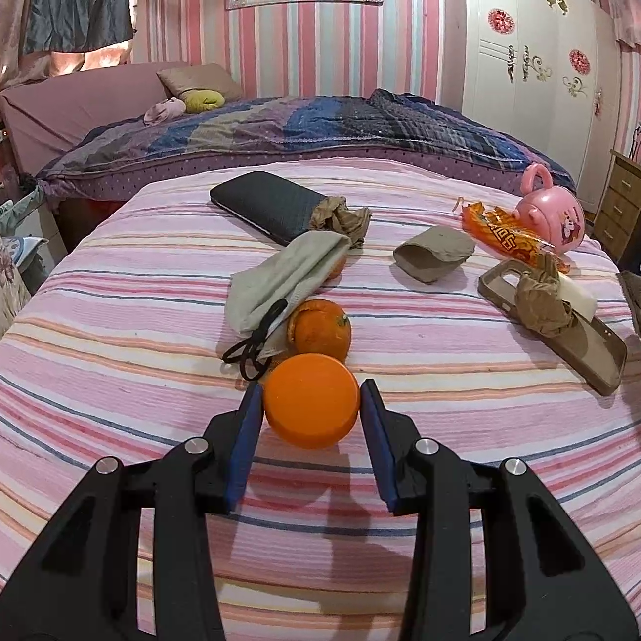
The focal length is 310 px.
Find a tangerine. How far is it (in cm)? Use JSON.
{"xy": [320, 329], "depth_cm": 15.7}
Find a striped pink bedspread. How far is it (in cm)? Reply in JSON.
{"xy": [113, 420], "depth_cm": 13.7}
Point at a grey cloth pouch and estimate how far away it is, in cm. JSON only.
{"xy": [281, 282], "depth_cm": 16.8}
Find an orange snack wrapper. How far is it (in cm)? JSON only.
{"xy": [503, 233], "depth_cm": 24.7}
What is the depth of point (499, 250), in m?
0.259
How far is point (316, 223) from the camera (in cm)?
23.3
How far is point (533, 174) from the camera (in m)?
0.232
